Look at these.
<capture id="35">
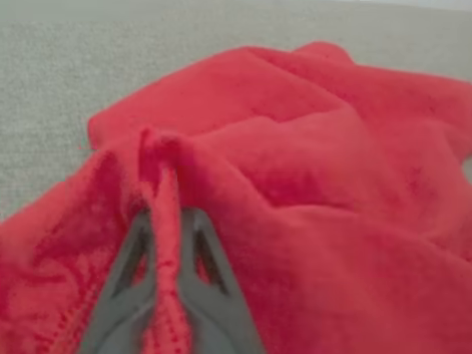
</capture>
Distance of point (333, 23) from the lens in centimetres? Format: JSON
{"result_cm": 36.4}
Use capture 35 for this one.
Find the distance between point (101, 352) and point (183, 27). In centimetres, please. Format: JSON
{"result_cm": 25.7}
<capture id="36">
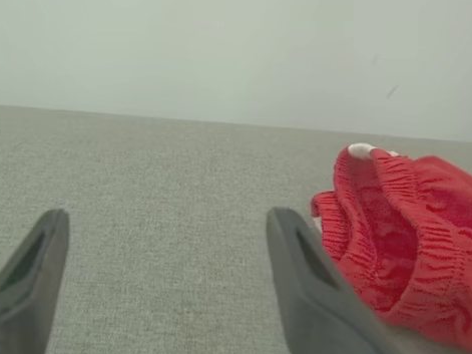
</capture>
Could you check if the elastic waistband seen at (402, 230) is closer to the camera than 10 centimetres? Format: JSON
{"result": false}
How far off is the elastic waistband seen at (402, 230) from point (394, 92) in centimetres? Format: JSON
{"result_cm": 44.8}
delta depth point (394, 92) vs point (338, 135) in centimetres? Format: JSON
{"result_cm": 19.0}
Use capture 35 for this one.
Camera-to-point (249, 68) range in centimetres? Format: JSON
{"result_cm": 19.8}
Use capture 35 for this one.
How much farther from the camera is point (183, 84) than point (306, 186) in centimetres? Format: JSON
{"result_cm": 5.6}
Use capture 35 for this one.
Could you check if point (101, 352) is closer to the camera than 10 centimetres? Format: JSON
{"result": true}
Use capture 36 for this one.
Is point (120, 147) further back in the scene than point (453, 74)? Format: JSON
{"result": false}
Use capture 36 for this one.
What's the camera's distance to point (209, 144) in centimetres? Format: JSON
{"result_cm": 41.3}
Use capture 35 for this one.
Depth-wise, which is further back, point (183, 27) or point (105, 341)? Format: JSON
{"result": "point (183, 27)"}
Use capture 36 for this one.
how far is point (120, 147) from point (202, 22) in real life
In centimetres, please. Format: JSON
{"result_cm": 26.9}
